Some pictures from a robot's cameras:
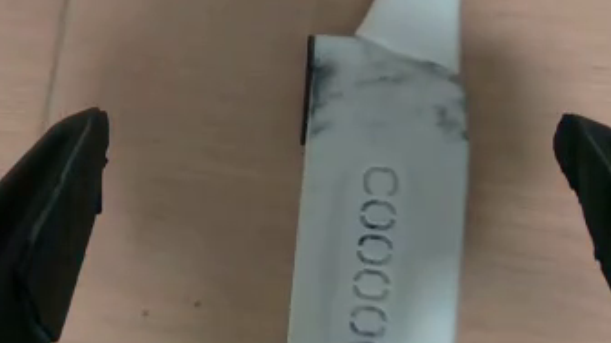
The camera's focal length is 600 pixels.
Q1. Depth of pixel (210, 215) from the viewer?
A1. Looks like 0.184 meters.

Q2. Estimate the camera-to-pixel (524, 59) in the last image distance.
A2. Roughly 0.192 meters from the viewpoint.

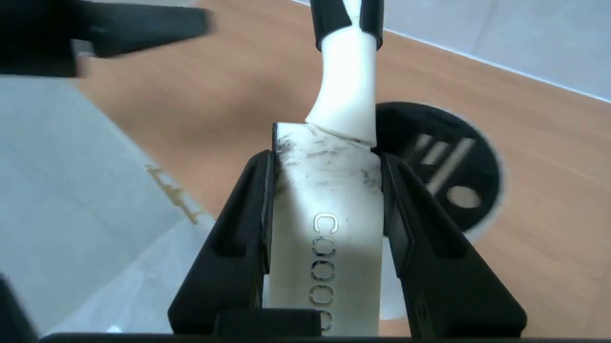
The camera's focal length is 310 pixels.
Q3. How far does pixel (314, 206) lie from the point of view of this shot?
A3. Approximately 0.125 meters.

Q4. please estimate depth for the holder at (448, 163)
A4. Somewhere near 0.257 meters.

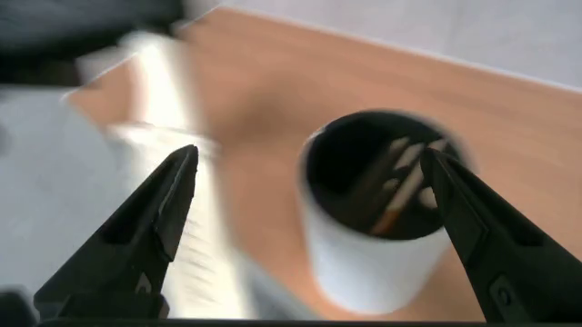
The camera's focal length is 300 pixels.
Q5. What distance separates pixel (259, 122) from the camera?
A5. Roughly 0.665 meters.

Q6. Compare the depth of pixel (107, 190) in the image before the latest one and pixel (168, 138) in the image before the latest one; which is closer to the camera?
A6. Pixel (168, 138) in the image before the latest one sits closer.

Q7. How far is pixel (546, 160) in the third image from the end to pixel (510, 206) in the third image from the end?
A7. Approximately 0.019 meters.

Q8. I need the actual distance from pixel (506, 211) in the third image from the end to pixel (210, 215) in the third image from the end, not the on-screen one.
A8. My estimate is 0.091 meters.

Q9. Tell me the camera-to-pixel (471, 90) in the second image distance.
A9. Roughly 0.628 meters from the viewpoint.

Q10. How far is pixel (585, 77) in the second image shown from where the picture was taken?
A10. Around 0.548 meters.

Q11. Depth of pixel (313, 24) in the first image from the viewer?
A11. Maybe 0.194 meters.

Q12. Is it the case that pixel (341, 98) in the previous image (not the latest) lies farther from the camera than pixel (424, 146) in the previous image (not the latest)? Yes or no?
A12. No.

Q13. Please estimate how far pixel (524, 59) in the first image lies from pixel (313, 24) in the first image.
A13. The distance is about 0.070 meters.

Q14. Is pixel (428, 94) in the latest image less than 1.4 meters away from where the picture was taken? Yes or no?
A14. Yes.

